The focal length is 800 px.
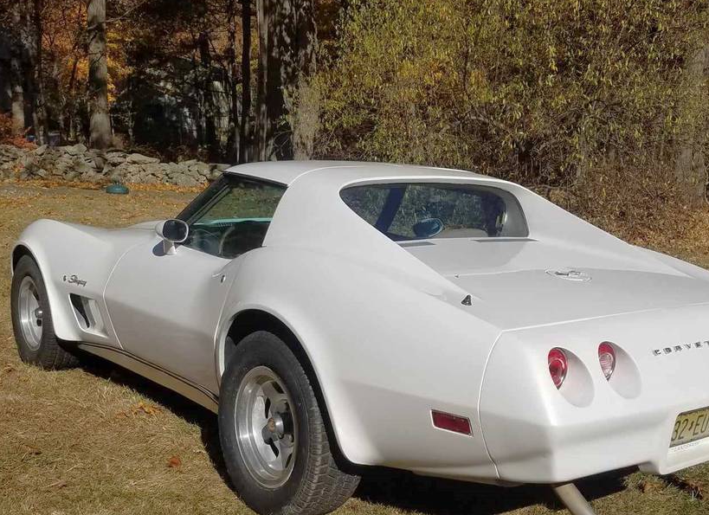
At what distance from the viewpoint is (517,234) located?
162 inches

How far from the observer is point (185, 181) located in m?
17.9

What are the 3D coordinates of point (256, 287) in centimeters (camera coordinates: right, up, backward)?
(-39, -12, -328)

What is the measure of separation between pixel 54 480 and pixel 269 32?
9671 millimetres

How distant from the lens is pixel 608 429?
8.23ft

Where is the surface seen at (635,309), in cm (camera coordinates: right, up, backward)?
(103, -19, -287)

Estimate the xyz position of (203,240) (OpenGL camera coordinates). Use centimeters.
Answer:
(-75, 9, -405)

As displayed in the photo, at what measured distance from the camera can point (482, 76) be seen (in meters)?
8.18

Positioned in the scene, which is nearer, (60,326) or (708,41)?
(60,326)

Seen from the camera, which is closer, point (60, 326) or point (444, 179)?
point (444, 179)

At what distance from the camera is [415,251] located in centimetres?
350

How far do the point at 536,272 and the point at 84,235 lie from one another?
2660 millimetres

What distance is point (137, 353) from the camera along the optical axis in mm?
4176

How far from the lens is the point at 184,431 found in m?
4.25

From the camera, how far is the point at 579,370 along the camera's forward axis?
100 inches

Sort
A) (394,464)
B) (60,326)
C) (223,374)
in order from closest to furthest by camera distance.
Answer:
(394,464) → (223,374) → (60,326)

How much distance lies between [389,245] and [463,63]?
18.6 ft

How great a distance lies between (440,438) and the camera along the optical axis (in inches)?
105

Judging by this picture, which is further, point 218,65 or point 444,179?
point 218,65

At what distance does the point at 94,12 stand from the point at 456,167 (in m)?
16.5

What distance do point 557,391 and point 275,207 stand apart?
1688 mm

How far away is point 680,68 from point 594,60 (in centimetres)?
113

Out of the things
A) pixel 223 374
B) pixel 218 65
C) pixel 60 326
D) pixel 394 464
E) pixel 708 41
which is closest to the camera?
pixel 394 464
